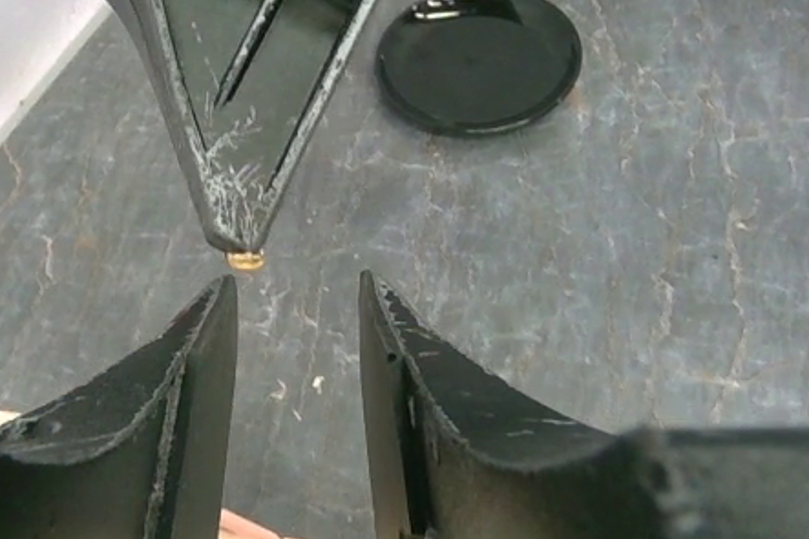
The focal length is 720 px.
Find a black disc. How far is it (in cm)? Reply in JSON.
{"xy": [477, 57], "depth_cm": 54.1}
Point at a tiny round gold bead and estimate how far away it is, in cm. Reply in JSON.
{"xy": [243, 260], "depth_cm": 17.2}
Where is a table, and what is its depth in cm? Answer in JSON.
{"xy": [696, 238], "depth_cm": 43.9}
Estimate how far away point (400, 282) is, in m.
0.465
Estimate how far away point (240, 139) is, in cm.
17.6
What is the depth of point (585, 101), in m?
0.513
